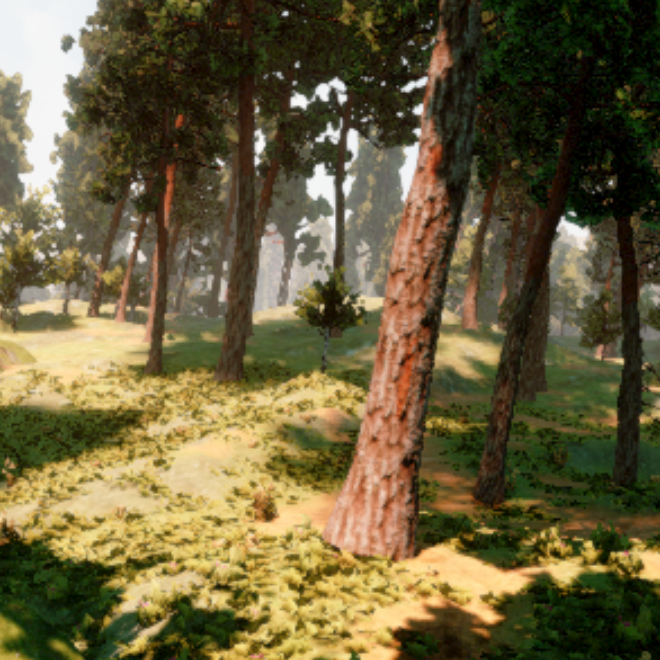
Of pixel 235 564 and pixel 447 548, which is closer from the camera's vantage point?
pixel 235 564

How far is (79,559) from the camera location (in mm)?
14842

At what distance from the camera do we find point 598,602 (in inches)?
437

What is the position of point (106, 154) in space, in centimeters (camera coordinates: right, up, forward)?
(-1810, 1431, 5671)

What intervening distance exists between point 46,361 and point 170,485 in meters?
27.3

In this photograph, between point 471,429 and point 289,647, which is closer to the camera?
point 289,647

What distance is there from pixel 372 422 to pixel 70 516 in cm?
860

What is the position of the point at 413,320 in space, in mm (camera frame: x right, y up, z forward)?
(1457, 197, 12920)

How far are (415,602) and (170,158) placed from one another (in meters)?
34.1

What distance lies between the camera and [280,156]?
4846 cm

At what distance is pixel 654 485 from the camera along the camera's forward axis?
2646cm

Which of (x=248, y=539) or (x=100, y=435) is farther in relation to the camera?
(x=100, y=435)

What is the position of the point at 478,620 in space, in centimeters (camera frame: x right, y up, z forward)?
(213, -417, 1086)

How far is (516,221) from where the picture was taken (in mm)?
67041

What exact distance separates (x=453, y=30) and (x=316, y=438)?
14190 millimetres

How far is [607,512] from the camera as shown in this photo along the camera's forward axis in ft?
65.3

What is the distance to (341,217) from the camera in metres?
47.3

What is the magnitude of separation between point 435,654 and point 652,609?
11.8ft

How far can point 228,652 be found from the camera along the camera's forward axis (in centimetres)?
989

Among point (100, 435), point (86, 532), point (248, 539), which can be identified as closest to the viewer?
point (248, 539)

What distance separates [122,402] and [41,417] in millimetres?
3583

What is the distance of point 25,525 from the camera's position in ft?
56.1

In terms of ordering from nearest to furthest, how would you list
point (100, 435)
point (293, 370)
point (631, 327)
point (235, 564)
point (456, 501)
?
1. point (235, 564)
2. point (456, 501)
3. point (631, 327)
4. point (100, 435)
5. point (293, 370)
